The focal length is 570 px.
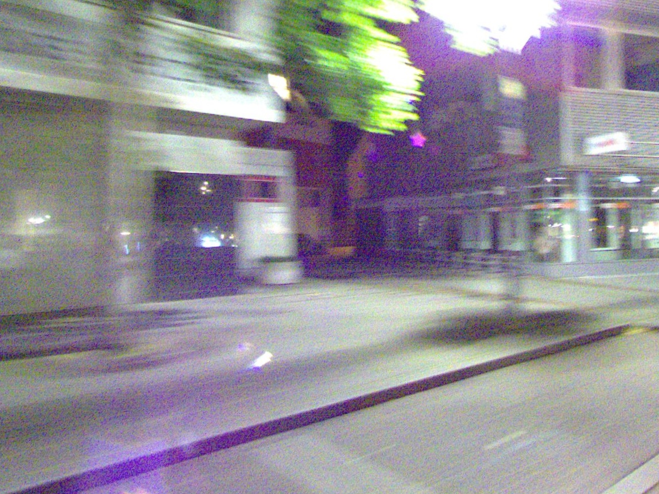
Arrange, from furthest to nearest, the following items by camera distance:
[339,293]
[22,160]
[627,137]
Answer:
[627,137], [339,293], [22,160]

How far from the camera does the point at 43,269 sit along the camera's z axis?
29.7 ft

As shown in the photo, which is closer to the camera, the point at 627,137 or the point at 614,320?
the point at 614,320

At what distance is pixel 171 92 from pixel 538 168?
34.2ft

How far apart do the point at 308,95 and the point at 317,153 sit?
30.9m

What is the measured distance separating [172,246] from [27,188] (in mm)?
2532

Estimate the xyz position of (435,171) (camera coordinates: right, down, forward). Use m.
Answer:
(3.84, -2.66, 20.58)

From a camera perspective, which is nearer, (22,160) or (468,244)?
(22,160)

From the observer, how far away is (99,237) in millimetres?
9590

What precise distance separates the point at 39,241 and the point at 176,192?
2.40 m

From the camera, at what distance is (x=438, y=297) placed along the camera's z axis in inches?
409

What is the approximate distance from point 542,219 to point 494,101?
4.01m

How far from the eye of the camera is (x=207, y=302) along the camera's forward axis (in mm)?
9918

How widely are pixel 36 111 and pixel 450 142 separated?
13.9m

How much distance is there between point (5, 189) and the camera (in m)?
8.64

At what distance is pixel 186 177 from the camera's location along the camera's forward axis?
34.3ft

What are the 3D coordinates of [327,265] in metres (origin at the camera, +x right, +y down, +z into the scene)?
(-0.10, 0.69, 22.12)

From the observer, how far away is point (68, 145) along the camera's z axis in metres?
9.22

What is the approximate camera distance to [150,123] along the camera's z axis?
400 inches

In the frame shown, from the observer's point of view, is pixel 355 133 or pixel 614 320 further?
pixel 355 133

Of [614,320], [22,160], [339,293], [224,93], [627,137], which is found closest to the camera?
[614,320]

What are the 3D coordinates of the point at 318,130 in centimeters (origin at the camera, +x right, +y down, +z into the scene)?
(-77, -788, 3955)

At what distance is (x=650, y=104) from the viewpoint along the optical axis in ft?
49.4
